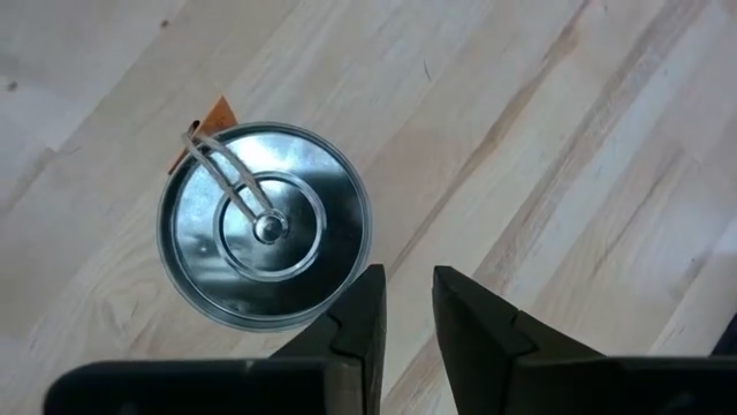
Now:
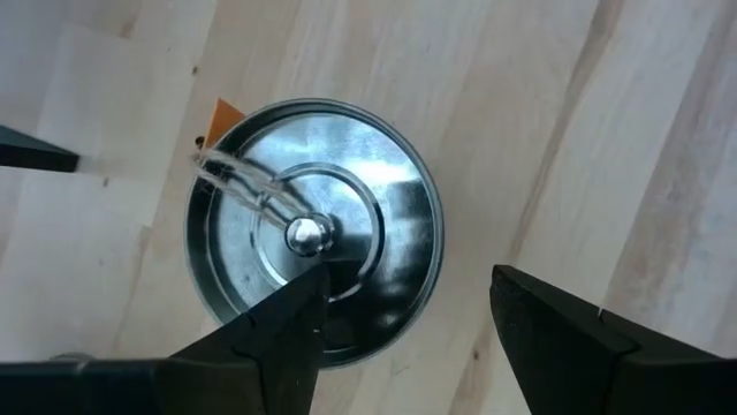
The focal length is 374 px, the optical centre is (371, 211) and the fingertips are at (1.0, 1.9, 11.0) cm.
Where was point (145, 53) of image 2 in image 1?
out of view
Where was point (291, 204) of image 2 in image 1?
[263, 200]
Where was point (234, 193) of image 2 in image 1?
[216, 176]
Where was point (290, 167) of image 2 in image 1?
[266, 171]
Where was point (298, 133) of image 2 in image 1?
[281, 147]
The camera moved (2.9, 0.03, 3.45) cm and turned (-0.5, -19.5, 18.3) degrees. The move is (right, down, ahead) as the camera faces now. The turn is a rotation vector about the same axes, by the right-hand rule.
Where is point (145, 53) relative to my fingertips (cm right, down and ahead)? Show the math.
Same point in image 1: out of view, so can't triangulate
Depth by eye: about 21.0 cm
Right of the camera: about -12.9 cm
Down from the camera: about -9.0 cm
Offset = (right, down, depth) - fingertips = (-12.9, -9.0, 21.0) - (1.0, 1.9, 11.0) = (-13.9, -10.9, 10.0) cm
Would closing now pinch that exact spot? no
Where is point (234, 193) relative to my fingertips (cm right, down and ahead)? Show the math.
Same point in image 1: (216, 176)
Lens distortion: small
With the camera's turn undone = (216, 176) rotated by (0.5, 19.5, -18.3) degrees = (346, 203)
Parallax in x = 346 - 234 = 112 px
Pixels from centre = 346 - 371 = -25 px
Depth = (focal length * move right - pixels from centre * move ahead) / parallax = (374 * 2.9 - (-25) * 3.45) / 112 = (1084.6 - (-86.25)) / 112 = 1170.85 / 112 = 10.5 cm
Right of the camera = (x - centre x) * depth / focal length = (234 - 371) * 10.5 / 374 = -3.8 cm
Down from the camera = (y - centre y) * depth / focal length = (193 - 211) * 10.5 / 374 = -0.5 cm
Offset = (right, down, depth) - fingertips = (-3.8, -0.5, 10.5) - (1.0, 1.9, 11.0) = (-4.8, -2.4, -0.5) cm
Would closing now pinch that exact spot? no
